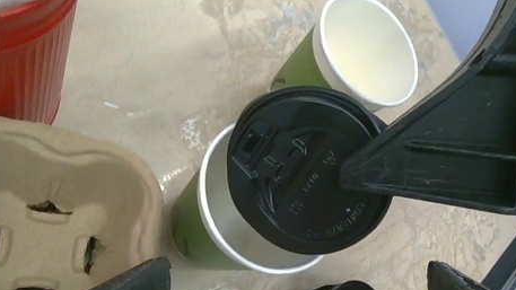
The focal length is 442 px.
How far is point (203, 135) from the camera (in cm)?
34.4
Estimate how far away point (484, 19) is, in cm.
57.8
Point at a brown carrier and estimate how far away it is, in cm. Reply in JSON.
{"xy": [44, 214], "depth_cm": 23.5}
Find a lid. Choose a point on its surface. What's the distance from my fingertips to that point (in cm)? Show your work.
Where the fingertips would meet: pixel (296, 273), depth ≈ 14.8 cm
Lid: pixel (304, 168), depth ≈ 20.1 cm
Ahead = object depth - fingertip depth = 20.1 - 14.8 = 5.3 cm
Right of the fingertips ≈ 0.0 cm
Down from the fingertips ≈ -3.9 cm
Straight-line distance = sqrt(ahead^2 + right^2 + down^2) = sqrt(5.3^2 + 0.0^2 + (-3.9)^2) = 6.6 cm
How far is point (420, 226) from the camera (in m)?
0.459
